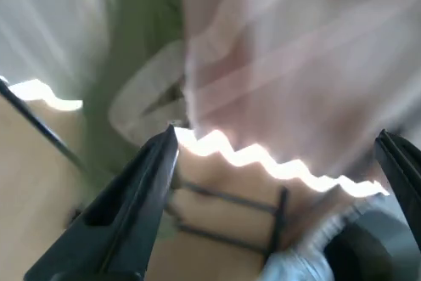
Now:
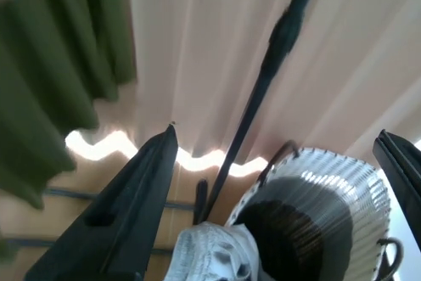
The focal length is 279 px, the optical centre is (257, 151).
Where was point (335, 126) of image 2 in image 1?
hidden
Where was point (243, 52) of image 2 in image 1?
[341, 97]
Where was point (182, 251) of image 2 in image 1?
[273, 269]
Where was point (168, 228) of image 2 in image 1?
[251, 224]
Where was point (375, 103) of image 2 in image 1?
out of view
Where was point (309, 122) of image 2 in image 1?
hidden
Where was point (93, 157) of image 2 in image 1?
[200, 156]
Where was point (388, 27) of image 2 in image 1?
out of view
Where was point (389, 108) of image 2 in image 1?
out of view
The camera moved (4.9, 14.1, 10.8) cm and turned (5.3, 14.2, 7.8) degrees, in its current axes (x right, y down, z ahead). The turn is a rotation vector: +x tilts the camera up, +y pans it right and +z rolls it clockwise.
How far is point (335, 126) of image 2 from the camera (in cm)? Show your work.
Match in image 1: hidden, so can't triangulate
Depth ≈ 92.2 cm
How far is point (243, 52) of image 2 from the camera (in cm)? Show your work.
Match in image 1: (341, 97)
Lens distortion: small
With the camera's turn undone = (341, 97) rotated by (-5.3, -14.2, -7.8) degrees = (263, 119)
Parallax in y = 119 - 52 = 67 px
Pixels from centre = 119 - 151 = -32 px
Depth = (focal length * move down - pixels from centre * move ahead) / parallax = (279 * 14.1 - (-32) * 10.8) / 67 = (3933.9 - (-345.6)) / 67 = 4279.5 / 67 = 63.9 cm
